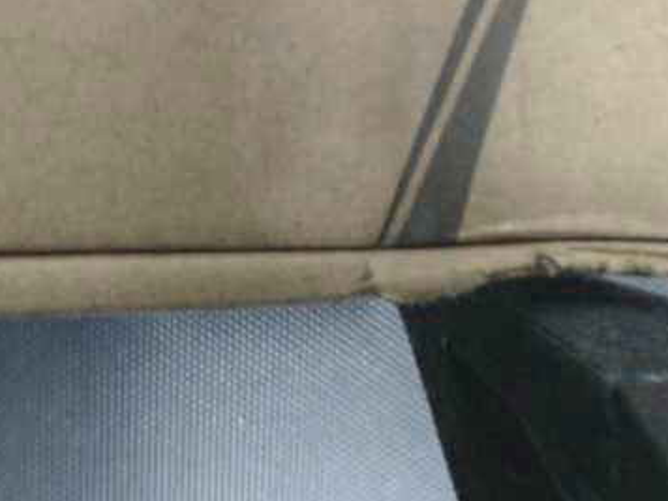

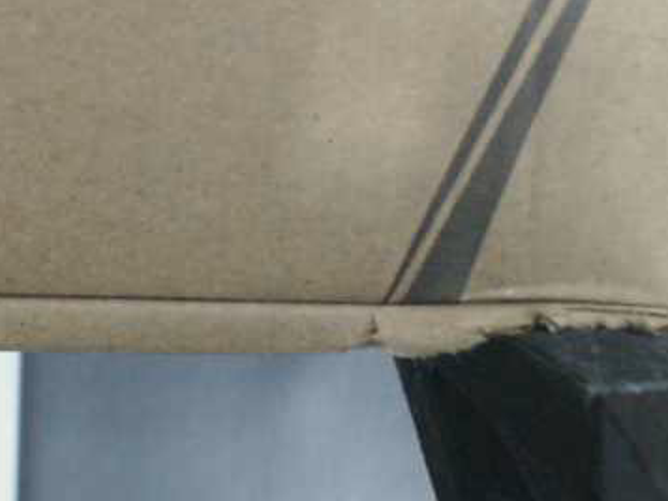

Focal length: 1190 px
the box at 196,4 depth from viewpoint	0.11 m.
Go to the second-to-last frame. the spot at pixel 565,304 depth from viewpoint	0.12 m.
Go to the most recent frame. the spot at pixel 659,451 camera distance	0.09 m.
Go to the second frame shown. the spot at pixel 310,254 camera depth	0.11 m.
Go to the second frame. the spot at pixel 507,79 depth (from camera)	0.11 m.
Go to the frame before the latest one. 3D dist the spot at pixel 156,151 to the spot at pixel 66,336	0.06 m.
